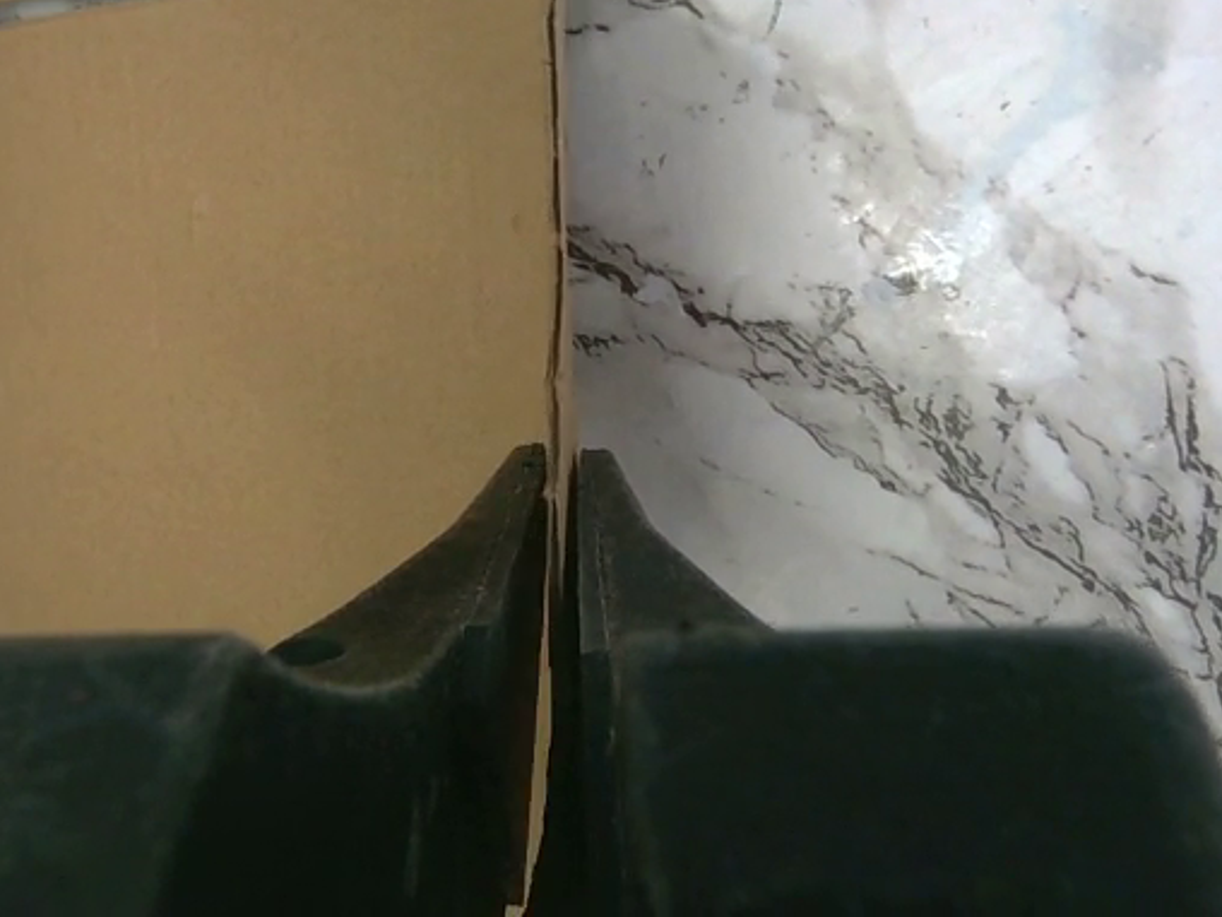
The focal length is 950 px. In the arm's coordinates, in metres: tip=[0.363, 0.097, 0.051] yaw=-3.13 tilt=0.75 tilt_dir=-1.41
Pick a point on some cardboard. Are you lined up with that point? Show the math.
Cardboard: at (193, 285)
Going straight down, the gripper lands at: (597, 421)
Error right in the picture ≈ -0.074 m
Error up in the picture ≈ 0.029 m
Picture right, in the arm's axes = (cos(yaw), sin(yaw)) = (cos(-3.13), sin(-3.13)) = (-1.000, -0.012)
Picture up, in the arm's axes = (-sin(yaw), cos(yaw)) = (0.012, -1.000)
Move = error right × picture right + error up × picture up = -0.074 × (-1.000, -0.012) + 0.029 × (0.012, -1.000) = (0.074, -0.028) m
Target = tip + move = (0.363, 0.097) + (0.074, -0.028) = (0.437, 0.069) m
Distance to move = √(0.074² + (-0.028)²) = 0.079 m
Lined up (within 0.02 m)? 0.079 ≥ 0.02, so no
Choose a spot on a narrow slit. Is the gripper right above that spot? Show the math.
Narrow slit: at (32, 8)
Going straight down, the gripper lands at: (597, 421)
Error right in the picture ≈ -0.105 m
Error up in the picture ≈ 0.081 m
Picture right, in the arm's axes = (cos(yaw), sin(yaw)) = (cos(-3.13), sin(-3.13)) = (-1.000, -0.012)
Picture up, in the arm's axes = (-sin(yaw), cos(yaw)) = (0.012, -1.000)
Move = error right × picture right + error up × picture up = -0.105 × (-1.000, -0.012) + 0.081 × (0.012, -1.000) = (0.106, -0.080) m
Target = tip + move = (0.363, 0.097) + (0.106, -0.080) = (0.469, 0.017) m
Distance to move = √(0.106² + (-0.080)²) = 0.133 m
Lined up (within 0.02 m)? 0.133 ≥ 0.02, so no
